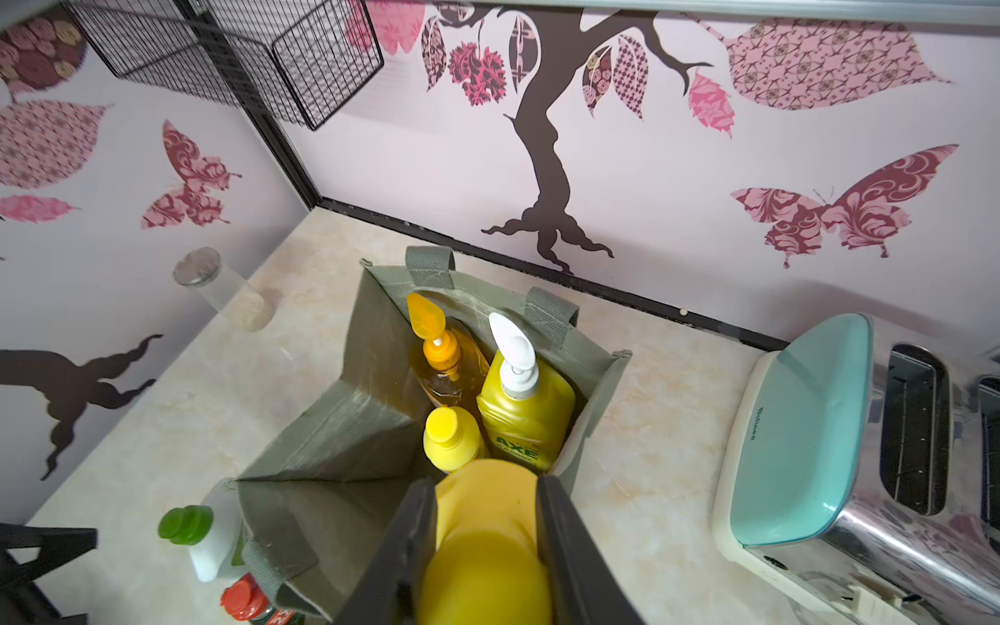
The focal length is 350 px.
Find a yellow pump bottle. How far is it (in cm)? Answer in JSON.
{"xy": [525, 400], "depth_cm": 31.7}
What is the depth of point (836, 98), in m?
0.338
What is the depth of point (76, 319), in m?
0.552
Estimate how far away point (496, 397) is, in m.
0.325
